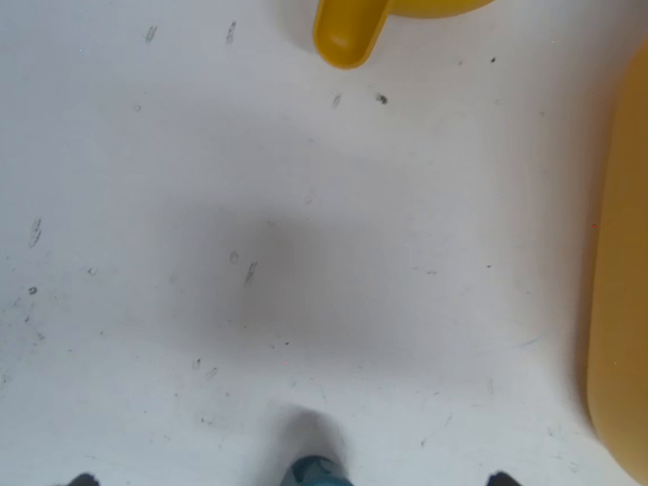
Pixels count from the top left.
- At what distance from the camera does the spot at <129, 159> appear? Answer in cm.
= 17.9
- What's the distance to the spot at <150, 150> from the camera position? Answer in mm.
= 182
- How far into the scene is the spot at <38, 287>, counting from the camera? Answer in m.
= 0.160
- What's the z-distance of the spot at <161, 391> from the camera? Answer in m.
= 0.160
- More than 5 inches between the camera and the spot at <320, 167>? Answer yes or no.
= Yes
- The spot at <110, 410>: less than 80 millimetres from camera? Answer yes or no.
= No
